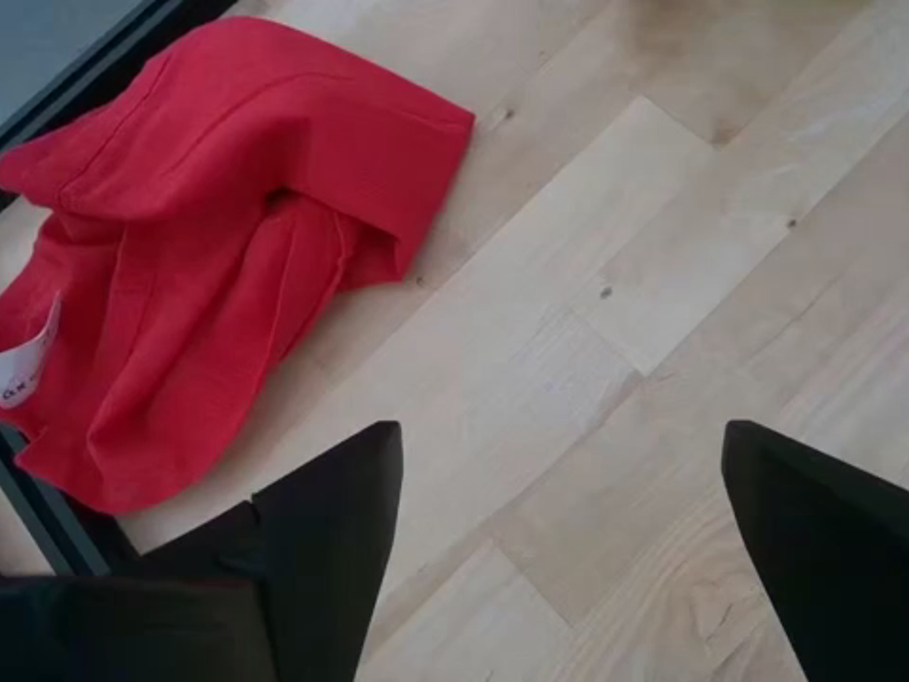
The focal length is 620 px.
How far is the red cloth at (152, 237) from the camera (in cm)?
24.8
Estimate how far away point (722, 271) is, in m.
0.26
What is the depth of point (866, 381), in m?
0.24
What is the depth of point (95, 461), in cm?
24.6
